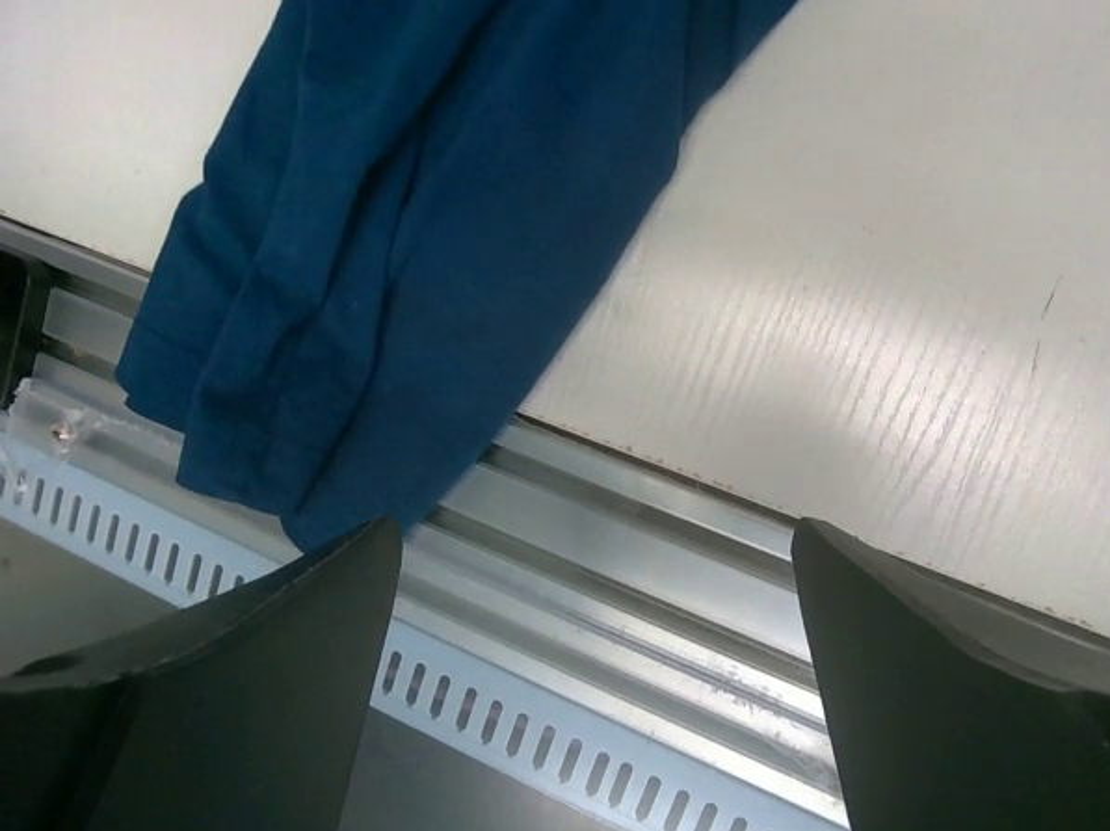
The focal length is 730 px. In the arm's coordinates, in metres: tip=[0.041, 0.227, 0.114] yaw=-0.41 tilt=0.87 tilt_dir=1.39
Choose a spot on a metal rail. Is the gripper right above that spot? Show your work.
Metal rail: at (614, 614)
Going straight down, the gripper lands at: (674, 494)
Gap right in the image ~ -0.022 m
Gap up in the image ~ -0.043 m
Image right, in the arm's axes = (cos(yaw), sin(yaw)) = (cos(-0.41), sin(-0.41)) = (0.917, -0.399)
Image up, in the arm's axes = (-sin(yaw), cos(yaw)) = (0.399, 0.917)
Move = gap right * image right + gap up * image up = -0.022 * (0.917, -0.399) + (-0.043) * (0.399, 0.917) = (-0.037, -0.031) m
Goal = tip + move = (0.041, 0.227) + (-0.037, -0.031) = (0.004, 0.196) m
Distance to move = sqrt((-0.037)**2 + (-0.031)**2) = 0.048 m
Lined up (within 0.02 m)? 0.048 >= 0.02, so no
